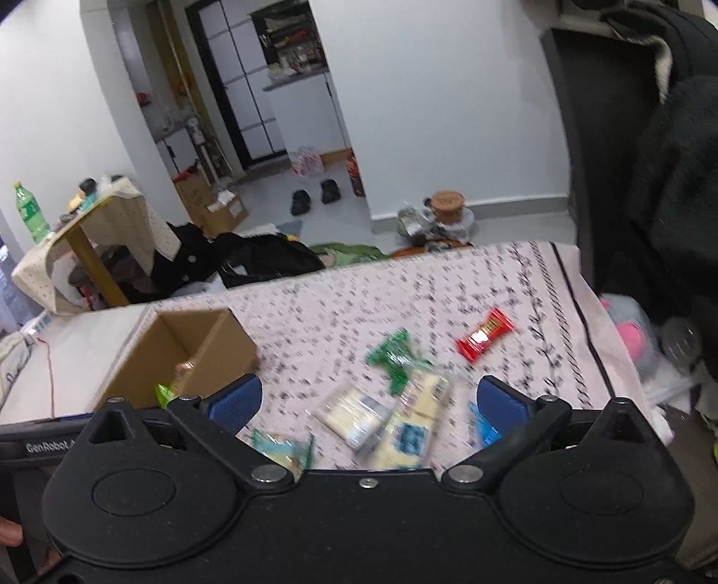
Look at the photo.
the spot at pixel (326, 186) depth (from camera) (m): 1.90
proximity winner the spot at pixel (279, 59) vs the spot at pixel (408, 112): spot at pixel (408, 112)
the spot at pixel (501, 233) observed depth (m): 1.31
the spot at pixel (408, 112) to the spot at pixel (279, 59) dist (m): 1.90
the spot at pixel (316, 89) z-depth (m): 2.11
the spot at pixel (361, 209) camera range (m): 1.74
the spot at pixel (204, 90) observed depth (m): 2.48
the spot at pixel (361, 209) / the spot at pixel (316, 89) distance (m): 1.18
